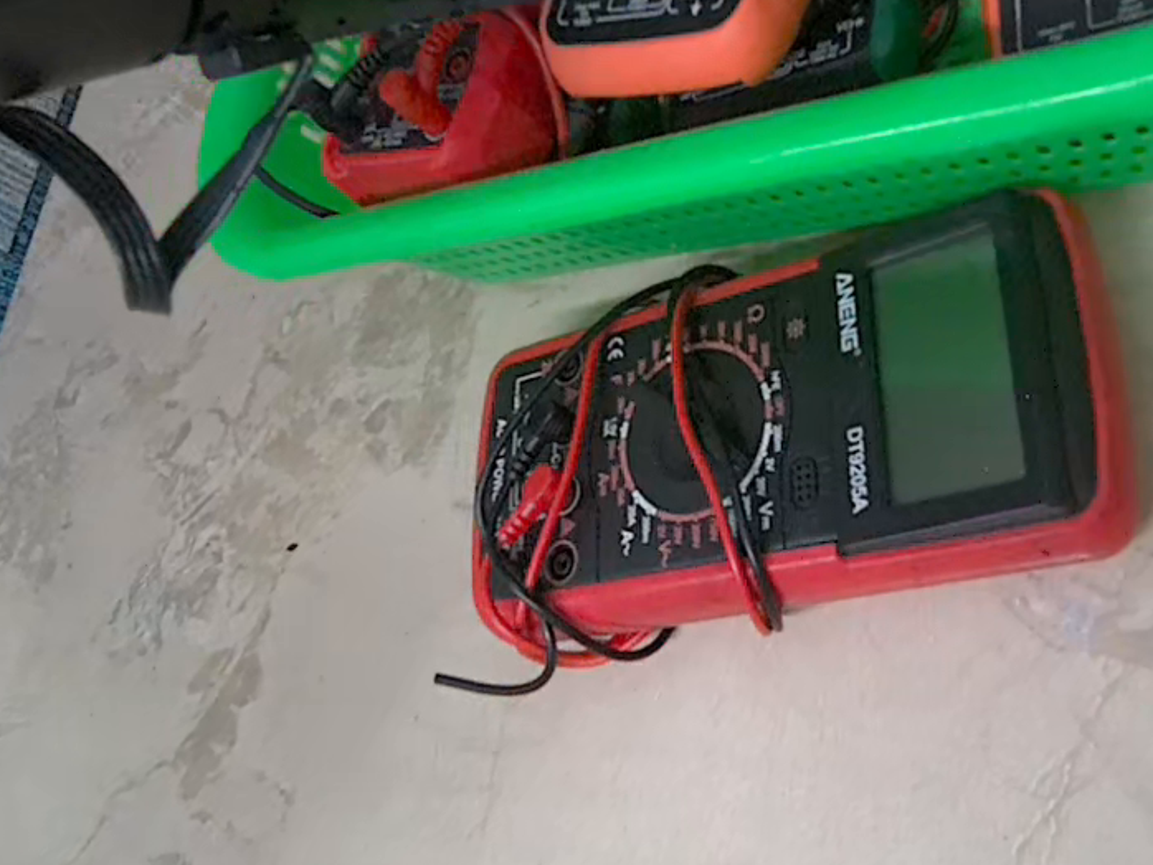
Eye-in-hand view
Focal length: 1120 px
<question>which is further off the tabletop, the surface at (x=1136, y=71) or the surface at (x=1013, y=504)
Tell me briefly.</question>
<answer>It's the surface at (x=1136, y=71).</answer>
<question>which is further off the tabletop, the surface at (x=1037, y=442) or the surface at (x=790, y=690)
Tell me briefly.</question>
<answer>It's the surface at (x=1037, y=442).</answer>
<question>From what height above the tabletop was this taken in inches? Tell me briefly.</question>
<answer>It's 10.8 inches up.</answer>
